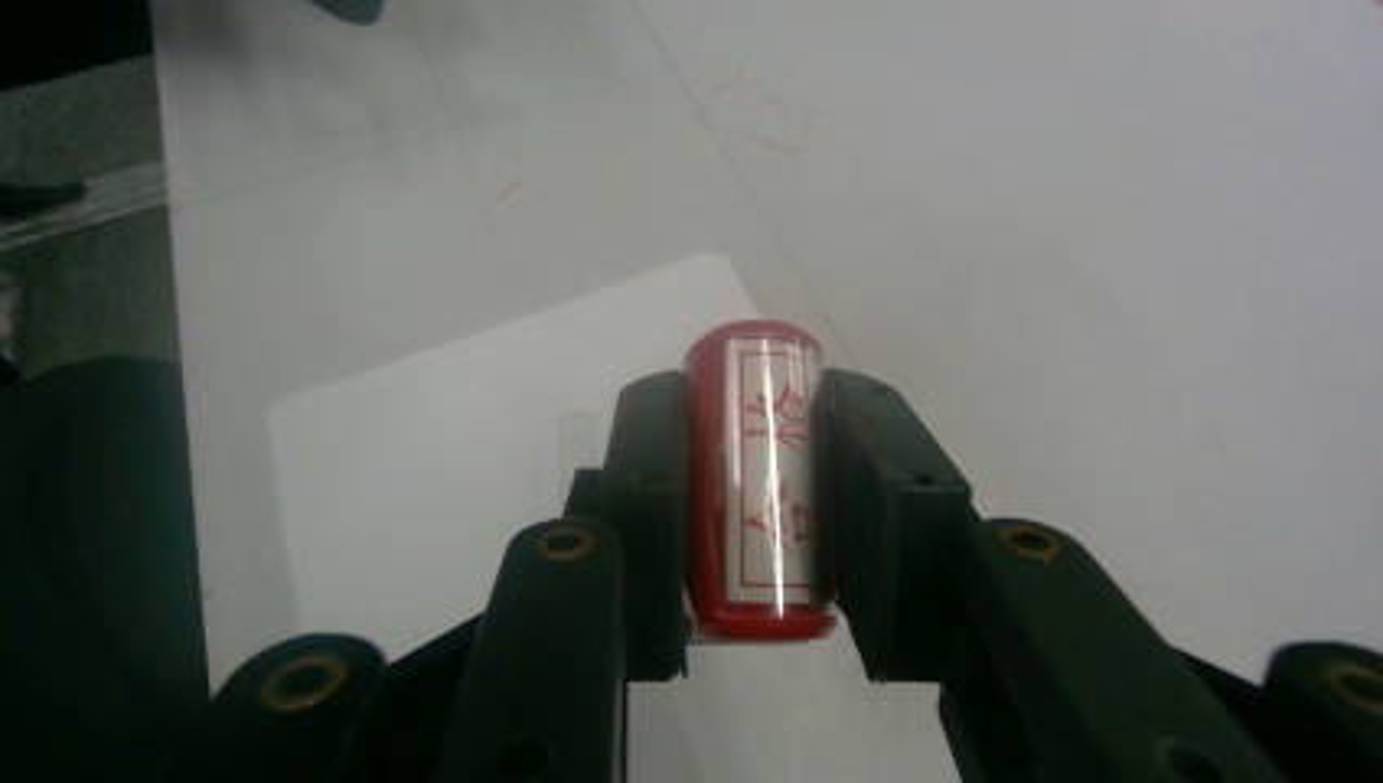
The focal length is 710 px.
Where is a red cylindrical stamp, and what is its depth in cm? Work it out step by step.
Pixel: (751, 367)
Edges: (747, 324), (763, 637)
Span in pixels = sqrt((763 - 747)^2 + (637 - 324)^2) = 313 px
True span ≈ 4.4 cm
Distance = focal length * true span / span in pixels = 710 * 4.4 / 313 = 10.0 cm
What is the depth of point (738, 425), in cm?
9.7
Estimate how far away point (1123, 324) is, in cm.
23.1
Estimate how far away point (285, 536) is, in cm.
19.8
